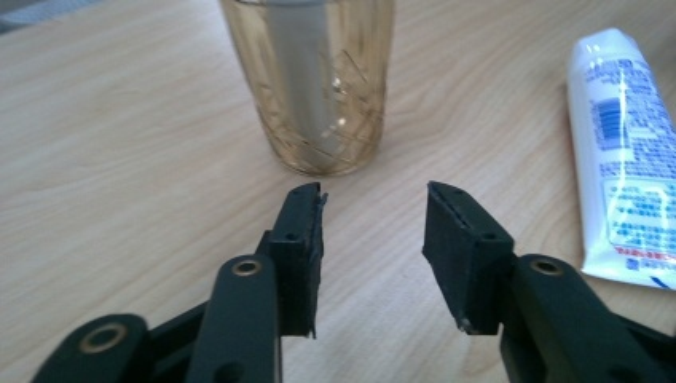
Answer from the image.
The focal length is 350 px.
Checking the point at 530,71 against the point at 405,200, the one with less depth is the point at 405,200.
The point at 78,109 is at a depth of 25.5 cm.
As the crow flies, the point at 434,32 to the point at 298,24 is 19.8 cm.
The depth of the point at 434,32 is 28.9 cm.
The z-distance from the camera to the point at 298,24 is 13.1 cm.
